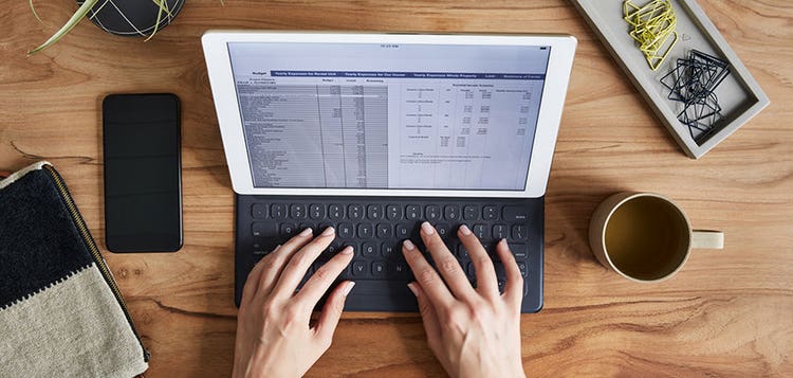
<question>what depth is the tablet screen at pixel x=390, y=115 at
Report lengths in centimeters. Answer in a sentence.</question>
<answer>The distance between the lens and the tablet screen at pixel x=390, y=115 is 73.8 centimeters.</answer>
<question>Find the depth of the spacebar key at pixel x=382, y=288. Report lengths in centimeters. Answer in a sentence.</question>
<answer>The estimated depth of the spacebar key at pixel x=382, y=288 from the camera is 81.0 centimeters.</answer>
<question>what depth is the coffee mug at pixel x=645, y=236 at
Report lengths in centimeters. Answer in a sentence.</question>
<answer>The coffee mug at pixel x=645, y=236 lies at roughly 80.7 centimeters from the camera.</answer>
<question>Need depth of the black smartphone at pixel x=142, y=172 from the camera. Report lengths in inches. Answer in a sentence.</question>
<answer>From the viewpoint of this photo, the black smartphone at pixel x=142, y=172 is 31.7 inches away.</answer>
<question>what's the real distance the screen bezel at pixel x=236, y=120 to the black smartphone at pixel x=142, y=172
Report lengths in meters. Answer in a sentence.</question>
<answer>Measured in 3D, the distance from the screen bezel at pixel x=236, y=120 to the black smartphone at pixel x=142, y=172 is 0.130 meters.</answer>
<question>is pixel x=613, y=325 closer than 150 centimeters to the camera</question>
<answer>Yep.</answer>
